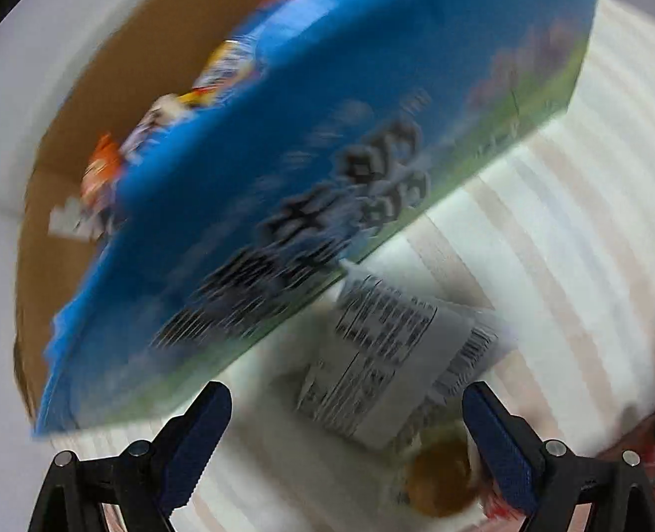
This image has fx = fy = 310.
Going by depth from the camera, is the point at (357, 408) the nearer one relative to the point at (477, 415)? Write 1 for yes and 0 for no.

0

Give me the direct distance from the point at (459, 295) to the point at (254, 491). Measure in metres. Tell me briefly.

Approximately 0.158 metres.

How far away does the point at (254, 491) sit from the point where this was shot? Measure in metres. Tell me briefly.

0.141 metres, roughly.

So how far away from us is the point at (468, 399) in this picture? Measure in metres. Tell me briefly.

Depth: 0.095 metres.

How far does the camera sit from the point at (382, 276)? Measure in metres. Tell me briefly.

About 0.138 metres.

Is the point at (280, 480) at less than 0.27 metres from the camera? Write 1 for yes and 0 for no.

1

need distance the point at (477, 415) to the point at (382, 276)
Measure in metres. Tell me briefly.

Straight line: 0.074 metres.

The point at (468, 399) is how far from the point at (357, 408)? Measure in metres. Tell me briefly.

Straight line: 0.055 metres.

